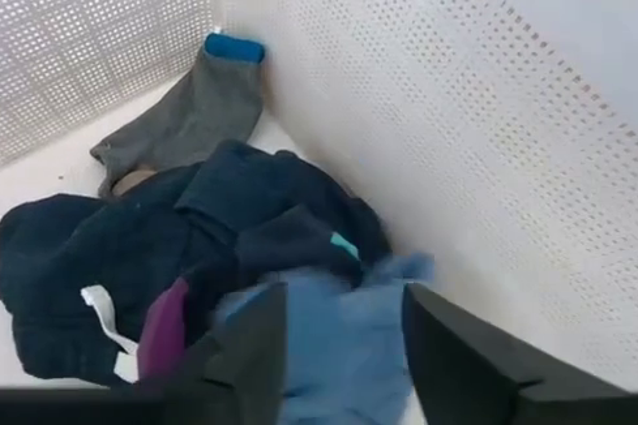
Prompt: Which way to the blue cuff at (235, 48) from the tool tip, left or right?
Response: left

Prompt: After a 30 centimetres push forward along its pointing axis, is the end effector still shy of the navy garment at (141, 241)?
Response: no

Prompt: Forward gap along the gripper's pointing direction between gripper tips and the blue cuff at (235, 48)? (in cm)
Response: approximately 22 centimetres

